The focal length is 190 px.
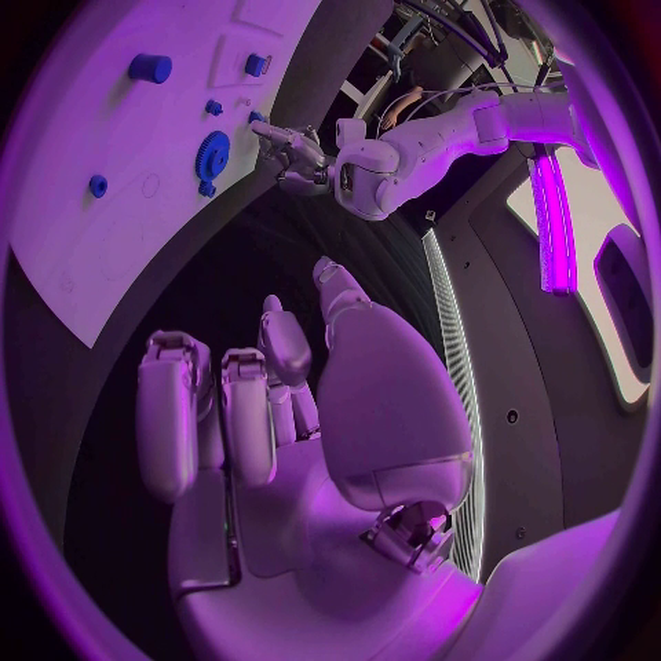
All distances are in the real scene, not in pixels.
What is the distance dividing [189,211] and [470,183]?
3438 mm

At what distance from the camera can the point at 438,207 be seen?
2546 millimetres

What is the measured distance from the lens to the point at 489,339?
3.929 feet

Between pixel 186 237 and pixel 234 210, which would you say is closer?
pixel 186 237

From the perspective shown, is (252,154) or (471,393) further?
(471,393)

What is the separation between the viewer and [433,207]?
8.514 feet

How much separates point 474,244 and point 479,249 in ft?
0.47

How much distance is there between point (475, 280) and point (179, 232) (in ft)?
7.42

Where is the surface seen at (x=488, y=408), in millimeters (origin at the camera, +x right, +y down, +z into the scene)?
(1180, 454, 996)

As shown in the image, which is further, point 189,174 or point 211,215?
point 211,215

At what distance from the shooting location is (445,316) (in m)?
1.77

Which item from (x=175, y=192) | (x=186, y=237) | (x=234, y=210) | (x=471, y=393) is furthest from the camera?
(x=471, y=393)

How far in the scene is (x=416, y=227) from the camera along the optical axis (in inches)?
110.23

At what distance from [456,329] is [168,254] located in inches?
80.64

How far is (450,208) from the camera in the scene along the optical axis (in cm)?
241.0

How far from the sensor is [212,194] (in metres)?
0.23

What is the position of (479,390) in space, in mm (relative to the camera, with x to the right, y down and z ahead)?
(1194, 373, 1116)

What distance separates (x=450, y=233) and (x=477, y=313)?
4.457 feet

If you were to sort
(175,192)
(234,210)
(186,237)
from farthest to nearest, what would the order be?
(234,210)
(186,237)
(175,192)

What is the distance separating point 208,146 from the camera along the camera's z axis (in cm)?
16.7

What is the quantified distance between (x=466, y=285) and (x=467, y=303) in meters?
0.21

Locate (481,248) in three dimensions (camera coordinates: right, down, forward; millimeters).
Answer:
(1763, -738, 1589)

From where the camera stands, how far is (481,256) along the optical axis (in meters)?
1.56
